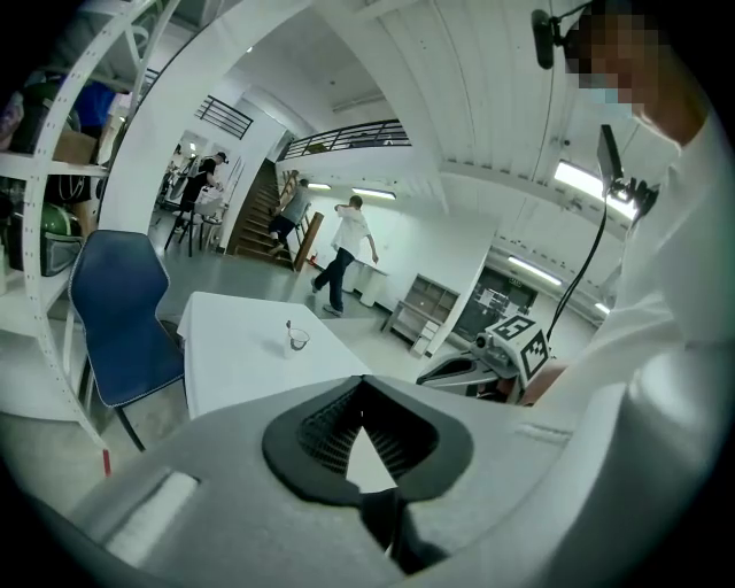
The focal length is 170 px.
(1) Does this frame include the cup? Answer yes or no.
Solution: Yes
